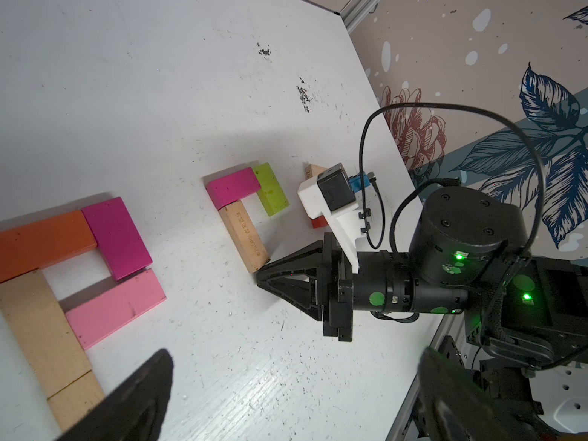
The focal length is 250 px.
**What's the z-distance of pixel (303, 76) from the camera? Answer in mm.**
461 mm

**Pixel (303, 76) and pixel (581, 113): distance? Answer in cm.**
48.6 cm

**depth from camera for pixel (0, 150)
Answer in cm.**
18.8 cm

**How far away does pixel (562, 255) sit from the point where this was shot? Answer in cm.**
51.0 cm

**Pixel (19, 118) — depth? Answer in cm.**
20.0 cm

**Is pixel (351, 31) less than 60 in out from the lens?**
yep

